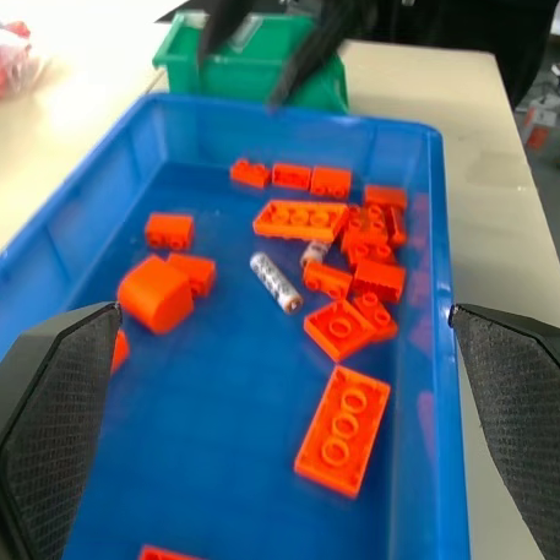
### pos of the battery relative to cam, x forward, y left, z up, in cm
[29.3, -1.9, 0.3]

